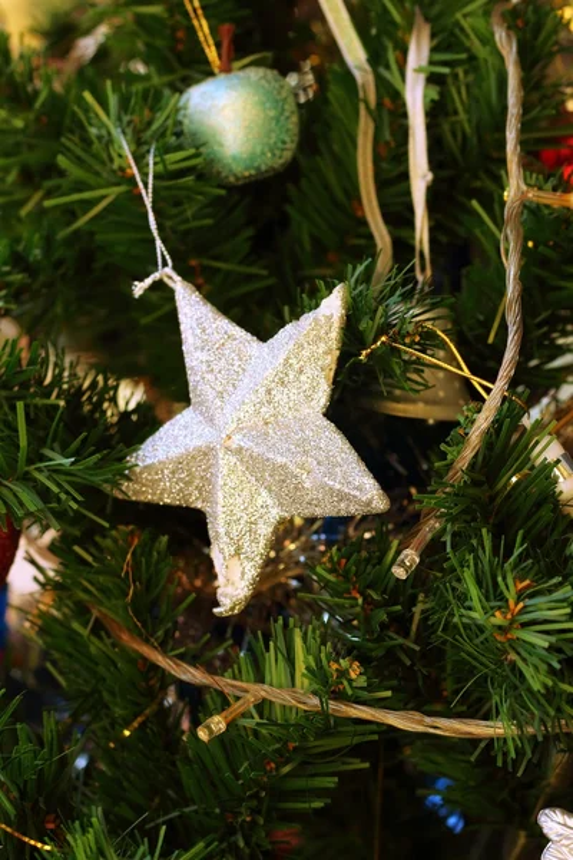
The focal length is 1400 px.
The distance from the camera to the spot at pixel [238, 106] is 41.0 cm.
Measured from the camera, the ornament hanging loop at [153, 227] is 39.2 cm away.
The range from the camera to the teal glitter bauble is 41.0 cm.
